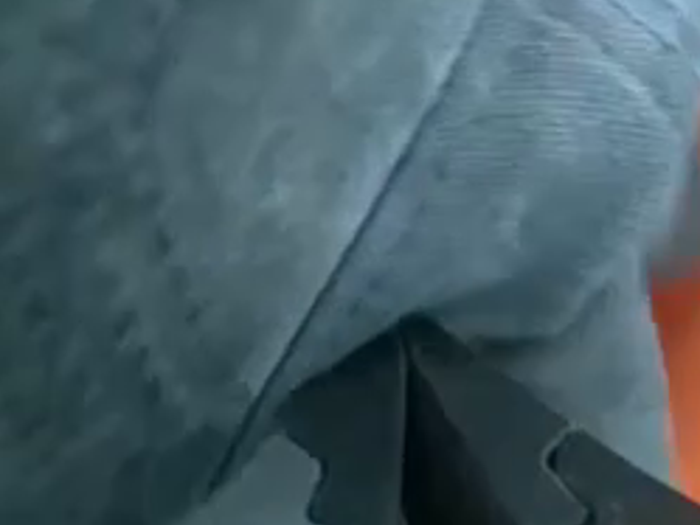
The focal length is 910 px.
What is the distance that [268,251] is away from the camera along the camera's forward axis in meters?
0.097

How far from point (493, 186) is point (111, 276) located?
0.043 meters

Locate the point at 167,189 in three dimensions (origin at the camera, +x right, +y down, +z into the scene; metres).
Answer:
(-0.020, -0.008, 0.097)

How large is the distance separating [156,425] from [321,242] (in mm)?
27

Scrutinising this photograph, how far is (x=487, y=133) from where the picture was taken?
10.1cm

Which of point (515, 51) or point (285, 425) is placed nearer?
point (285, 425)

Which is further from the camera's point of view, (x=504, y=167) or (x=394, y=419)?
(x=504, y=167)

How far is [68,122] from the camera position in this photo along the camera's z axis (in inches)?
3.74

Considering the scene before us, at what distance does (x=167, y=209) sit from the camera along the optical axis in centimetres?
9.7

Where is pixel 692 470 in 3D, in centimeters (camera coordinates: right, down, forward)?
(7.5, 4.5, 20.5)

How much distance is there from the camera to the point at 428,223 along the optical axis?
99mm

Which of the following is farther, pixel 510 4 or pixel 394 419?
pixel 510 4

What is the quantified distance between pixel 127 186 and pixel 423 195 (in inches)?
1.25

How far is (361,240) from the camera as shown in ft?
0.319

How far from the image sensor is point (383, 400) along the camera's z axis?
83 mm

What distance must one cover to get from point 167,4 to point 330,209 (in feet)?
0.092

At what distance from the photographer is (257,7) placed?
0.315 feet

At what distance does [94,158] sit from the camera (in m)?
0.096

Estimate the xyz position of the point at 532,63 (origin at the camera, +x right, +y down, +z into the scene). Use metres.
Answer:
(0.021, -0.023, 0.103)
